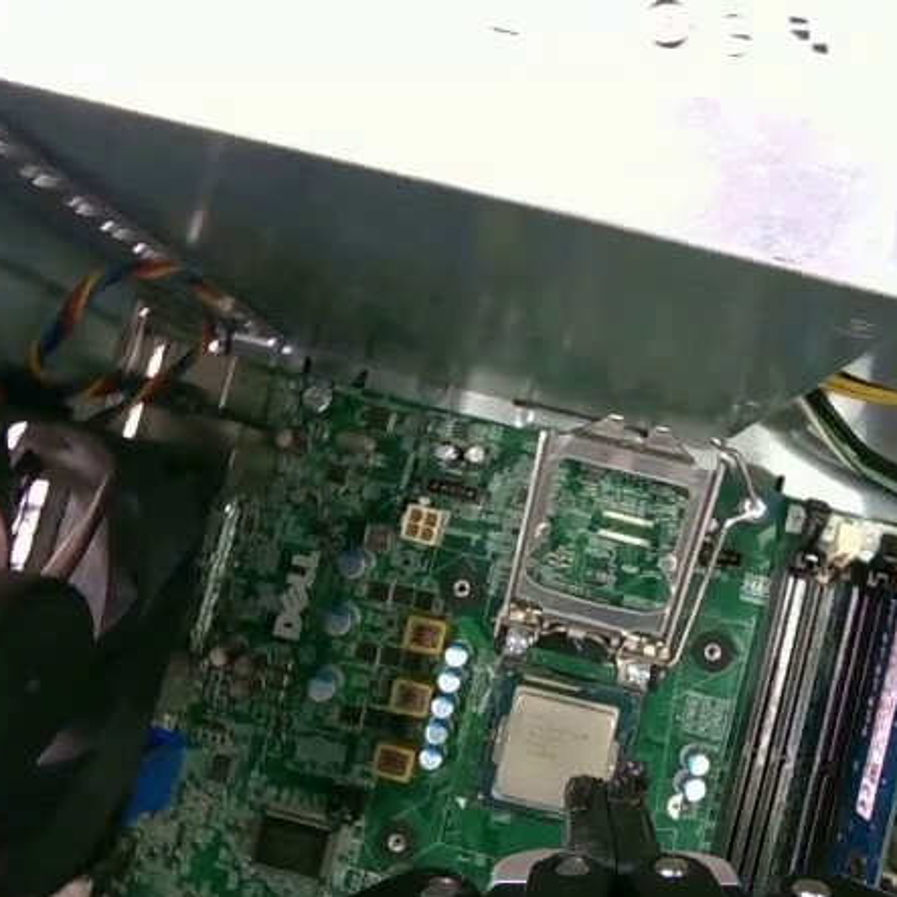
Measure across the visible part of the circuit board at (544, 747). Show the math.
Real span ≈ 16.3 cm
Endpoints: (195, 642), (734, 804)
Span in pixels = √((734 − 195)² + (804 − 642)²) = 563 px
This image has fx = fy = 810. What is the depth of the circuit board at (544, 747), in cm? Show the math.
Depth = focal length × real span / span in pixels = 810 × 16.3 / 563 = 23.5 cm
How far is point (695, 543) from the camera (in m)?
0.213
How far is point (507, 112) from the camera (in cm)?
9.7
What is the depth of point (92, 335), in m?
0.180
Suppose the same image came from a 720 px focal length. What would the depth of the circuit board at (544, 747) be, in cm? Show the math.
Depth = focal length × real span / span in pixels = 720 × 16.3 / 563 = 20.8 cm
